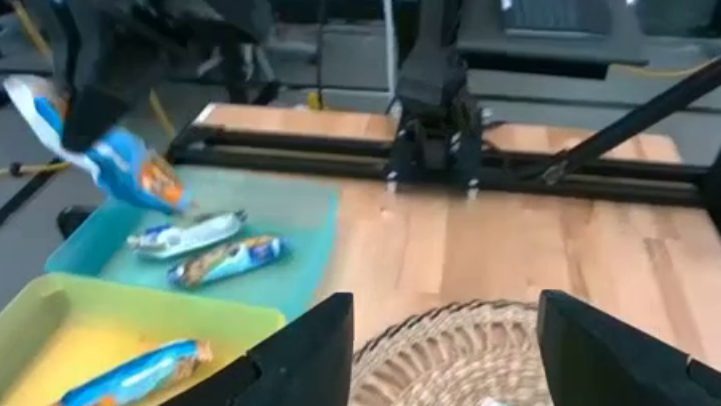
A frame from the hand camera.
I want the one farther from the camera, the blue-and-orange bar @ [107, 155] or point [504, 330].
point [504, 330]

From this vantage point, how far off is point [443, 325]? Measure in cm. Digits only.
51.4

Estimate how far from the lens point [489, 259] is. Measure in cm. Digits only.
58.7

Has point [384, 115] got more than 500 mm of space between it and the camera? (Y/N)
Y

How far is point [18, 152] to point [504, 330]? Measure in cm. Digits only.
250.1

